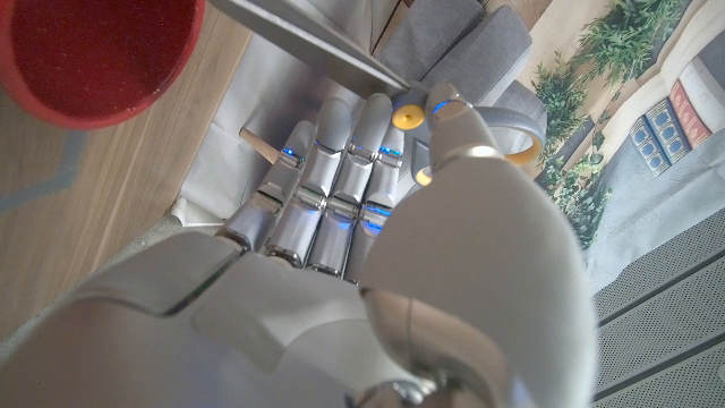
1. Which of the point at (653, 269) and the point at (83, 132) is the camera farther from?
point at (653, 269)
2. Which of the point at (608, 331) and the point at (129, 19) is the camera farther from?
point at (608, 331)
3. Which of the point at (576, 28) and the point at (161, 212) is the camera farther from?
point at (161, 212)
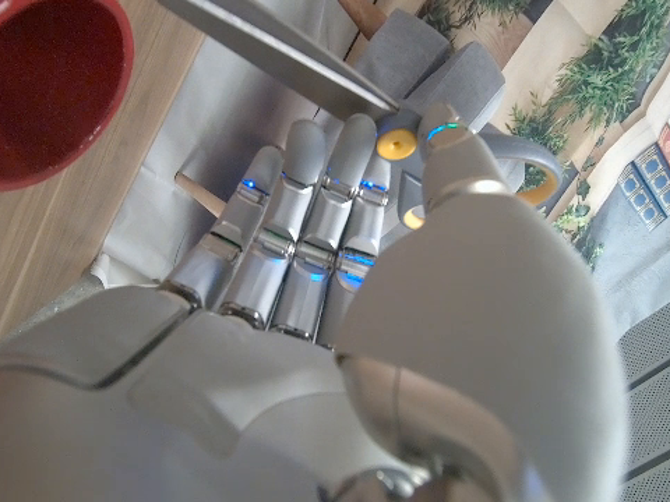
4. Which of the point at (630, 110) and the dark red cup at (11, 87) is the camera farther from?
point at (630, 110)
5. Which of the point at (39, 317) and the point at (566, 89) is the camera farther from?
point at (39, 317)
